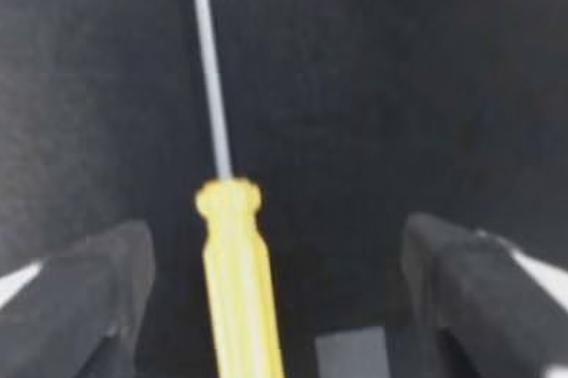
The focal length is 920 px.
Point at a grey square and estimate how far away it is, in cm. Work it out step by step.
Location: (354, 365)
Opposite edges: (318, 368), (388, 359)
Size in pixels = sqrt((388 - 318)**2 + (368 - 359)**2) = 71 px
Physical size ~ 2.1 cm
Depth = focal length * physical size / size in pixels = 920 * 2.1 / 71 = 27.2 cm
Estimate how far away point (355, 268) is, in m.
0.271
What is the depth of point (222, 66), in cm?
26.8
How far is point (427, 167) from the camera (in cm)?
27.2
